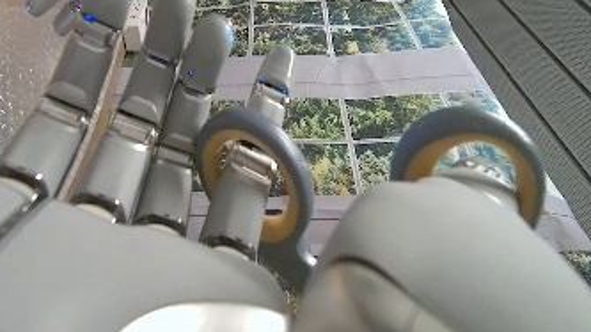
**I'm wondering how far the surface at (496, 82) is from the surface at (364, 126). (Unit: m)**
1.408

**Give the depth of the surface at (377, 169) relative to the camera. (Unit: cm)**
74.2

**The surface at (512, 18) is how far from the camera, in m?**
1.871

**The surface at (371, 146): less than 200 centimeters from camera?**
Yes.

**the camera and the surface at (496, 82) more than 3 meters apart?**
No.

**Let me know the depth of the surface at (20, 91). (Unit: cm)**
35.4

